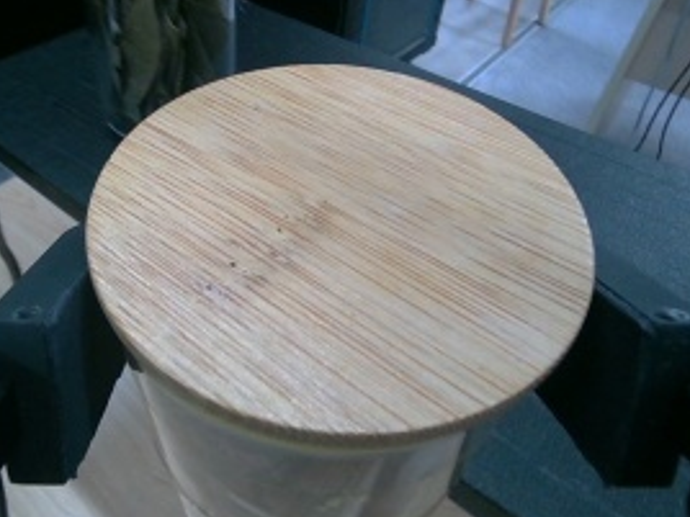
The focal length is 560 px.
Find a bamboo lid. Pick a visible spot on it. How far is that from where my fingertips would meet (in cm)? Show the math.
Where the fingertips would meet: at (314, 246), depth: about 11.2 cm
Bamboo lid: at (341, 243), depth: about 7.4 cm
Forward = object depth - fingertip depth = 7.4 - 11.2 = -3.8 cm
Right of the fingertips: about 0.1 cm
Down from the fingertips: about -0.3 cm
Straight-line distance = sqrt(forward^2 + right^2 + down^2) = sqrt((-3.8)^2 + 0.1^2 + (-0.3)^2) = 3.8 cm
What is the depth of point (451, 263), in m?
0.072
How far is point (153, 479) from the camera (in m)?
0.373
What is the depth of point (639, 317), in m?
0.069
